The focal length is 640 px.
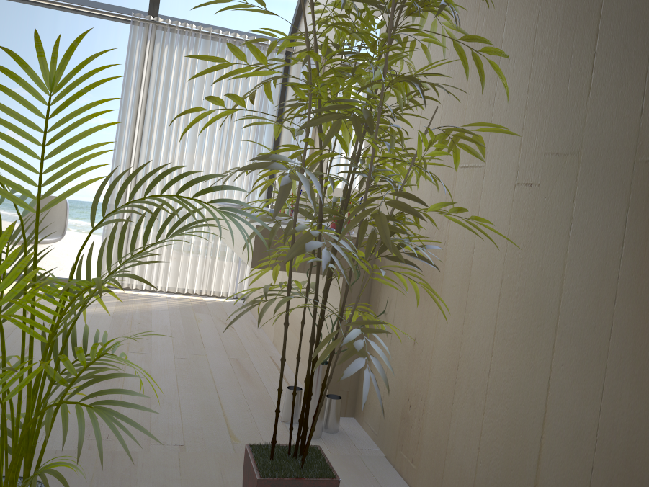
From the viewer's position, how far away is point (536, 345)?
1593mm

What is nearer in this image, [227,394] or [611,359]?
[611,359]

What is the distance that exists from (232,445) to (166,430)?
0.85 feet

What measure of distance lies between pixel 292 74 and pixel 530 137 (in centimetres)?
358

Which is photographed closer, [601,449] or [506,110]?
[601,449]

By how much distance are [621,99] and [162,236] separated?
4.05 meters

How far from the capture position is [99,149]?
1448cm

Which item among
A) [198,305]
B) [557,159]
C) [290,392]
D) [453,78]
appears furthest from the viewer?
[198,305]

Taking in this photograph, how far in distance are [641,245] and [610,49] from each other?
47 centimetres

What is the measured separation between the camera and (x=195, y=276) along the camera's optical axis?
5019mm

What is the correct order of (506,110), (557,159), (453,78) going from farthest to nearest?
(453,78), (506,110), (557,159)

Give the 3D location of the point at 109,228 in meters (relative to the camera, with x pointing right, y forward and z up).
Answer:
(-1.62, 4.83, 0.11)

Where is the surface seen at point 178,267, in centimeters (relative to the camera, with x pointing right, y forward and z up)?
(-112, 497, -18)

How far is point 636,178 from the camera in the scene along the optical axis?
131cm

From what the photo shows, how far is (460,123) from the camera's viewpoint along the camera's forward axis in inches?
83.0

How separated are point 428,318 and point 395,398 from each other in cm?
39

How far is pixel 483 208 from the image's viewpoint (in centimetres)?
191

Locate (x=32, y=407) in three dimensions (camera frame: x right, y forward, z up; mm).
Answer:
(-645, 1447, -361)

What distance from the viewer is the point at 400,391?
2.36 meters

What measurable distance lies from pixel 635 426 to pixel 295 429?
5.07 feet

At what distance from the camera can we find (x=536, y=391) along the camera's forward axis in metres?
1.58

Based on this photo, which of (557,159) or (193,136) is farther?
(193,136)

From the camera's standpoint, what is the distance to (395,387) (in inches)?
94.9
